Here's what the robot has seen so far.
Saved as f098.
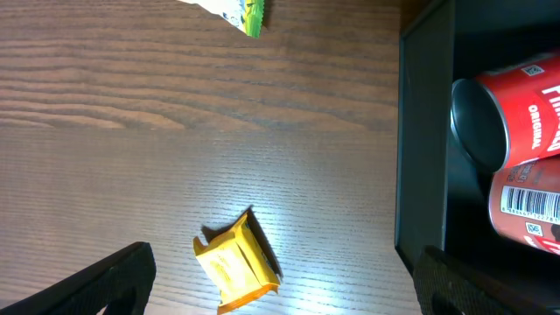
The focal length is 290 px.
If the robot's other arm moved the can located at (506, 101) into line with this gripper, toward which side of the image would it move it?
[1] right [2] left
[2]
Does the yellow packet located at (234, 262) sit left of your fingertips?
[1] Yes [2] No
[1]
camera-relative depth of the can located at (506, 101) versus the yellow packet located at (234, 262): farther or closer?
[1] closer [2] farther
[1]
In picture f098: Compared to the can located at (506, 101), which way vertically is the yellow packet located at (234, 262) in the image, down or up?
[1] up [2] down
[2]
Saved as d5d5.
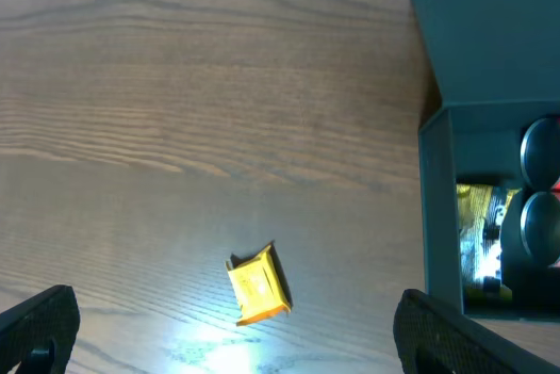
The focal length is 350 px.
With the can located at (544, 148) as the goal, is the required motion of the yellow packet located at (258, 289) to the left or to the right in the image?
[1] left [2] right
[2]
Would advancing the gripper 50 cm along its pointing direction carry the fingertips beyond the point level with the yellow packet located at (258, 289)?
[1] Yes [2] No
[1]
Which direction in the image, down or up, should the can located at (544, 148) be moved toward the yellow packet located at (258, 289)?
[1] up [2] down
[2]
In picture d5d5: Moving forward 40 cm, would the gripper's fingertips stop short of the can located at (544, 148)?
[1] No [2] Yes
[1]
